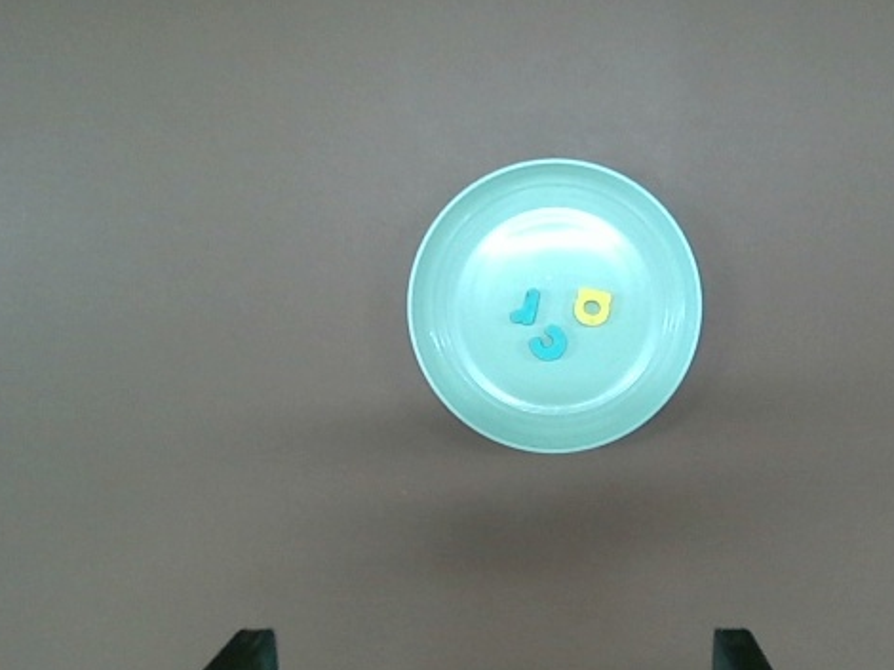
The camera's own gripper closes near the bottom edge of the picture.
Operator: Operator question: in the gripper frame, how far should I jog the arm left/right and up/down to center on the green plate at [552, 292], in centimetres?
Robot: Right 1.5 centimetres, up 8.3 centimetres.
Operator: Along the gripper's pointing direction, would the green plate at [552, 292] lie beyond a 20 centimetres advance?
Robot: Yes.
